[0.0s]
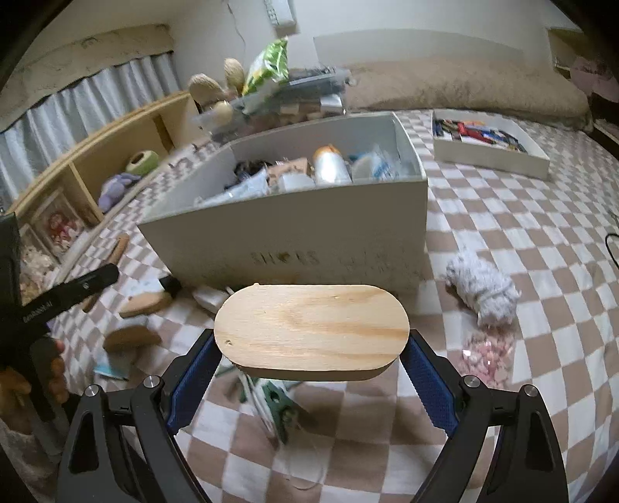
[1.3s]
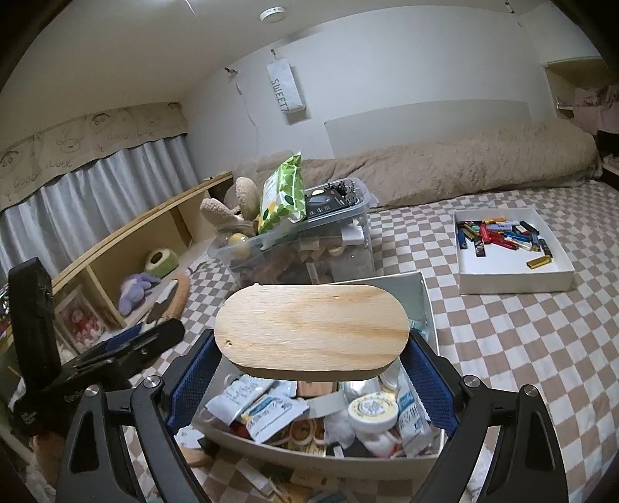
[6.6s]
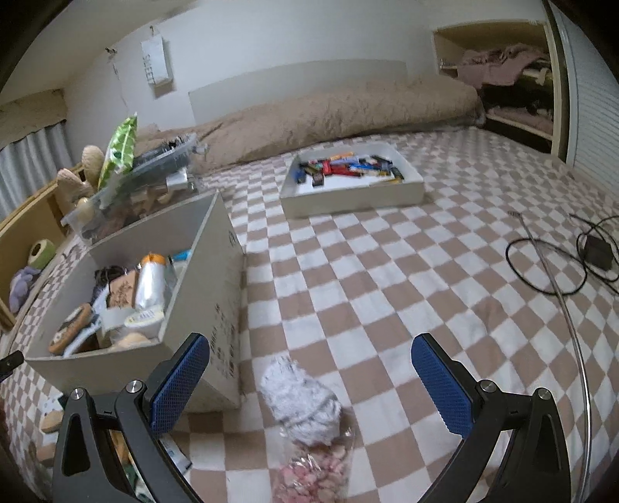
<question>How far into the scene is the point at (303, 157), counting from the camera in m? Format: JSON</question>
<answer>{"answer_m": 0.645}</answer>
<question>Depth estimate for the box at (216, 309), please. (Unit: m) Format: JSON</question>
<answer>{"answer_m": 0.209}</answer>
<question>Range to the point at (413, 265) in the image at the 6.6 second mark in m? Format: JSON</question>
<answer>{"answer_m": 0.286}</answer>
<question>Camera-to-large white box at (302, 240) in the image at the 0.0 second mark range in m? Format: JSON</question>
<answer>{"answer_m": 0.191}</answer>
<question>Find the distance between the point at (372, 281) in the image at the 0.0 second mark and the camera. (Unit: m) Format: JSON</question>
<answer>{"answer_m": 0.209}</answer>
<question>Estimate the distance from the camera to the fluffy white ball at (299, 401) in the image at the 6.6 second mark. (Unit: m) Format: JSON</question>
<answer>{"answer_m": 0.149}</answer>
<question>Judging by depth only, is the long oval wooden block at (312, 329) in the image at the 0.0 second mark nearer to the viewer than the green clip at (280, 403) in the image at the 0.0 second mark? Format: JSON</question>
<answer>{"answer": true}</answer>
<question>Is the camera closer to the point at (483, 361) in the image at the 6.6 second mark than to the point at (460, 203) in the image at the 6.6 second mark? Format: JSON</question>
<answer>{"answer": true}</answer>
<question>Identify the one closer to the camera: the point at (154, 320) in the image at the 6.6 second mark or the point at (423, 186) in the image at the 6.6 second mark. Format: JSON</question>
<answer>{"answer": "point at (154, 320) in the image at the 6.6 second mark"}</answer>
